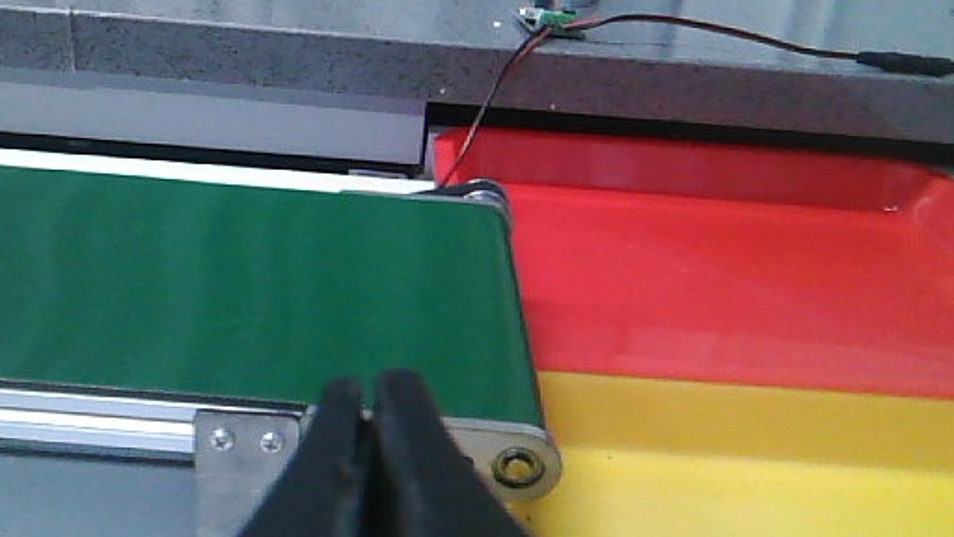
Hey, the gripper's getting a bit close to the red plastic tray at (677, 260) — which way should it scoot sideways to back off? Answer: Left
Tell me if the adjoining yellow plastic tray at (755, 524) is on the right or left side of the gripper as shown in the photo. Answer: Right
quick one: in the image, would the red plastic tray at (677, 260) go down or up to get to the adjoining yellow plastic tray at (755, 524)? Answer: Down
